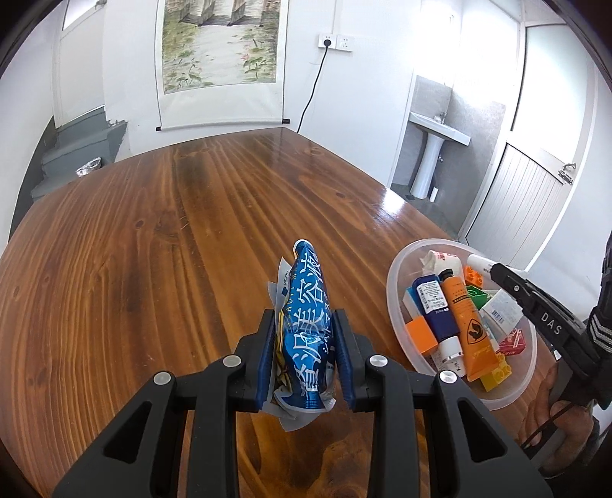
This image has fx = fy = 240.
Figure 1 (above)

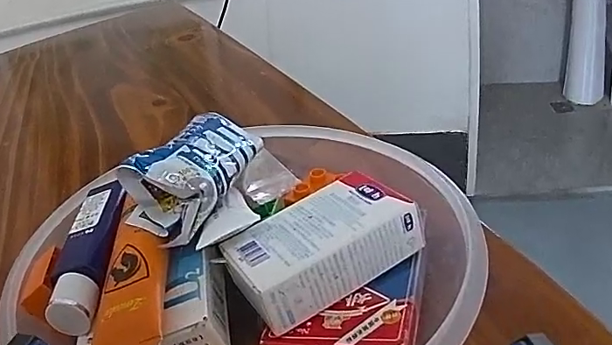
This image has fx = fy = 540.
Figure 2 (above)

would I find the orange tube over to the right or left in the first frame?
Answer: right
